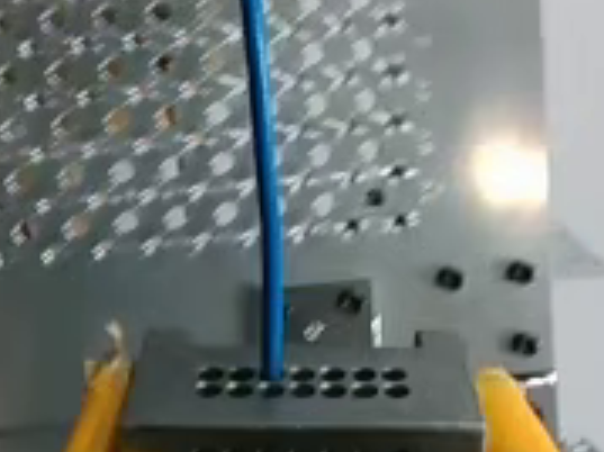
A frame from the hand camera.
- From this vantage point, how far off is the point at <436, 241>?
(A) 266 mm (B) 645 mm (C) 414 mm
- C
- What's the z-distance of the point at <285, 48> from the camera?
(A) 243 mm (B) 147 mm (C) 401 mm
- C
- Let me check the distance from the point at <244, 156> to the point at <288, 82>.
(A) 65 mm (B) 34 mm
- B
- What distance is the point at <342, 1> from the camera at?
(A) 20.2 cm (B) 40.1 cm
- B
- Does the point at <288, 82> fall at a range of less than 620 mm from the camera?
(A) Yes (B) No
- A
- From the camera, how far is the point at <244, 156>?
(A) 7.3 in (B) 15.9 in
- B
